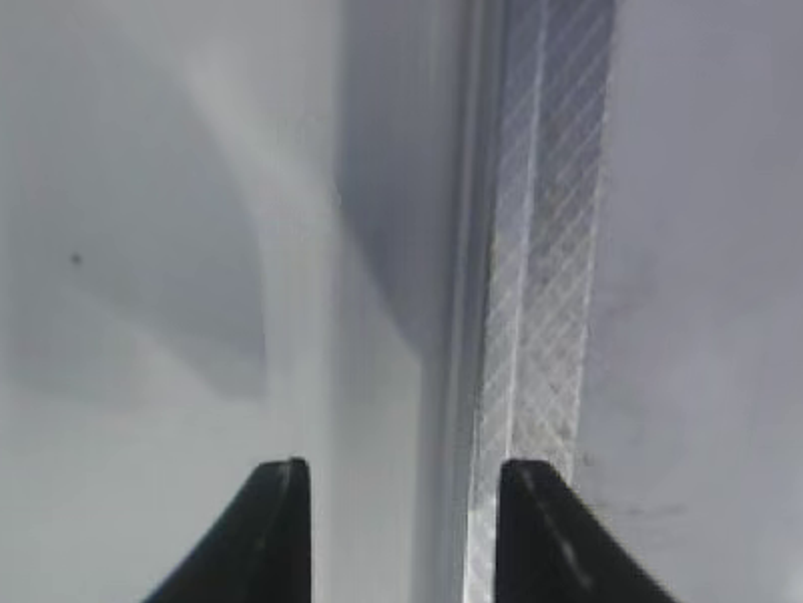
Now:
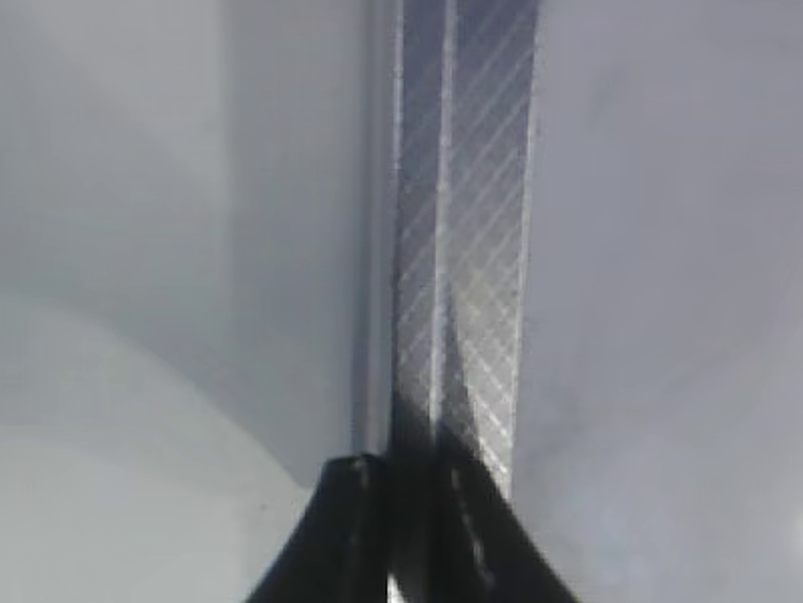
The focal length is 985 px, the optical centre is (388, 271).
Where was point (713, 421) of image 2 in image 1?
[763, 304]
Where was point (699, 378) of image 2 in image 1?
[752, 262]
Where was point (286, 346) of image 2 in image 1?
[381, 216]
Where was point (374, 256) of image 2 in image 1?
[466, 129]
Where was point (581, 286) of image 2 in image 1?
[648, 167]
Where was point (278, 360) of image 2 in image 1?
[373, 229]
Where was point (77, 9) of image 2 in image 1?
out of view
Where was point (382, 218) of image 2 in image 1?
[475, 92]
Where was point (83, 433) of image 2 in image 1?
[197, 289]
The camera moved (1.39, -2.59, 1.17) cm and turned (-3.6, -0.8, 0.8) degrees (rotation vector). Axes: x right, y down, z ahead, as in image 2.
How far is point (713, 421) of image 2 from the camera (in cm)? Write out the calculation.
Match in image 1: (763, 304)
Lens distortion: small
Corrected for the turn = (763, 304) rotated by (3.6, 0.8, -0.8) degrees = (779, 237)
Shift in y = 237 - 421 = -184 px
Pixels from centre = 237 - 271 = -34 px
Depth = (focal length * move down - pixels from centre * move ahead) / shift = (985 * (-2.59) - (-34) * 1.17) / (-184) = (-2551.15 - (-39.78)) / (-184) = -2511.37 / (-184) = 13.6 cm
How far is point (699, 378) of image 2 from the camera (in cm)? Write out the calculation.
Match in image 1: (752, 262)
Lens distortion: small
Corrected for the turn = (752, 262) rotated by (3.6, 0.8, -0.8) degrees = (768, 195)
Shift in y = 195 - 378 = -183 px
Pixels from centre = 195 - 271 = -76 px
Depth = (focal length * move down - pixels from centre * move ahead) / shift = (985 * (-2.59) - (-76) * 1.17) / (-183) = (-2551.15 - (-88.92)) / (-183) = -2462.23 / (-183) = 13.5 cm
